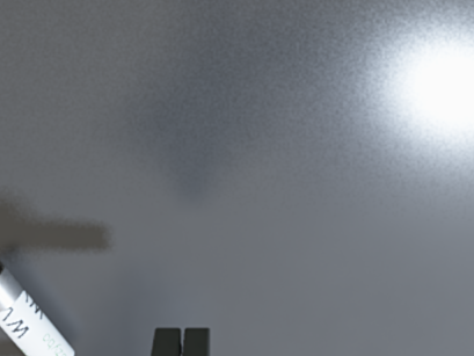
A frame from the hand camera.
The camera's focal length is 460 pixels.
Is the battery near [20, 315] positioned to the left or right of the gripper in this frame?
(A) left
(B) right
Answer: A
What vertical correction in the tool frame aligns the tool tip with pixel [64, 65]?
(A) 73 mm up
(B) 73 mm down
Answer: A
The battery near [20, 315]: how far in front of the fingers, along the direction the hand points?
(A) 32 mm
(B) 150 mm
(C) 70 mm
(D) 15 mm
Answer: A
